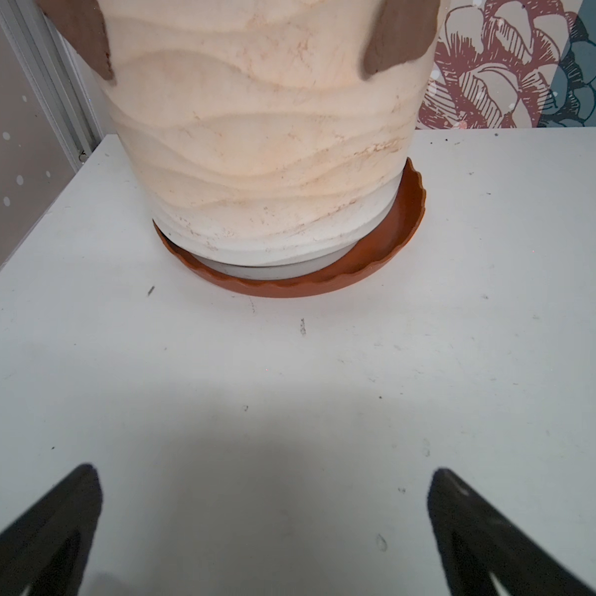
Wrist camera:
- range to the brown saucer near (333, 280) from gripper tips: 0.131 m
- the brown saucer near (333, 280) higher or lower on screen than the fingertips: higher
